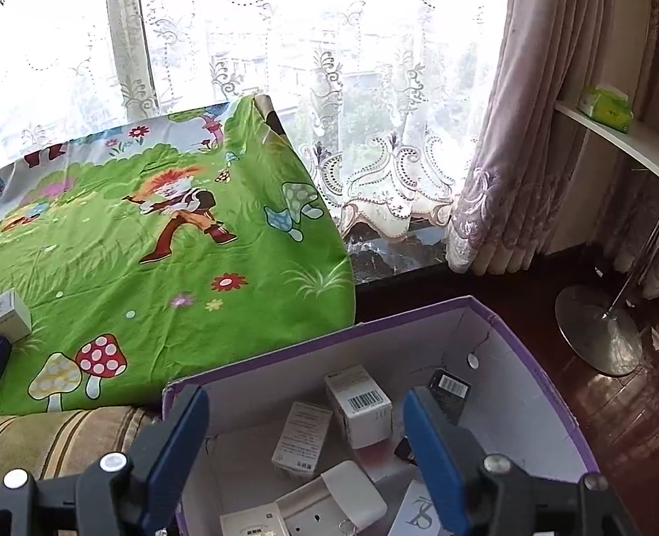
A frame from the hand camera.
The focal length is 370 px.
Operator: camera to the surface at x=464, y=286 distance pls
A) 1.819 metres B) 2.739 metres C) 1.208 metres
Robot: C
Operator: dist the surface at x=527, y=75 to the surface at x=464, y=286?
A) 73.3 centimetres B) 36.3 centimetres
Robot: A
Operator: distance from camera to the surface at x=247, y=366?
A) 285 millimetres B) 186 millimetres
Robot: A
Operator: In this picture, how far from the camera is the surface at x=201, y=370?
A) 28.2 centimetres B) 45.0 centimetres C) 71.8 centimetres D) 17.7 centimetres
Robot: A
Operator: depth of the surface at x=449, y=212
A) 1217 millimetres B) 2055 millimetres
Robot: A
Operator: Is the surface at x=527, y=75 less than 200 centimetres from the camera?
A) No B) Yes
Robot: B
